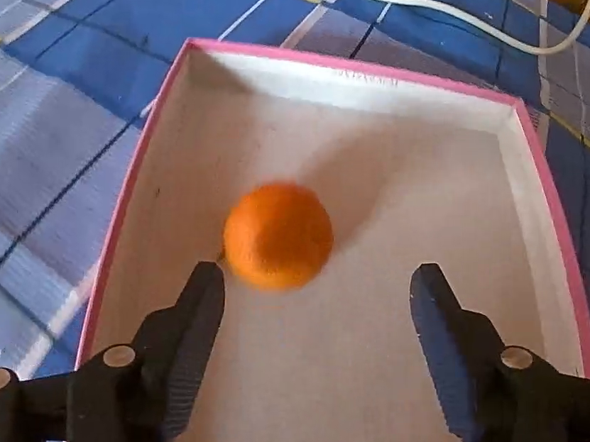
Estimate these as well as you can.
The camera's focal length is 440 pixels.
Moving the orange seen at 278,235 over to the pink-rimmed box seen at 473,183 requires a horizontal shift in the frame to the right.
Pushing the orange seen at 278,235 to the pink-rimmed box seen at 473,183 moves it, in depth from the camera, farther
